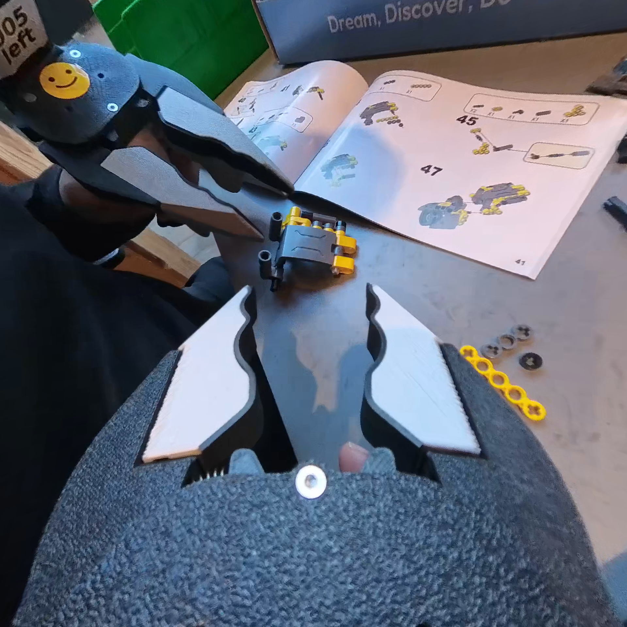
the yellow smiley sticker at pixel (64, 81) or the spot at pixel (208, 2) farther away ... spot at pixel (208, 2)
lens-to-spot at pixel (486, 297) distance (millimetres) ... 137
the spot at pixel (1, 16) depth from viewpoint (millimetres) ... 127
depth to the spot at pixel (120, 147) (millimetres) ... 165
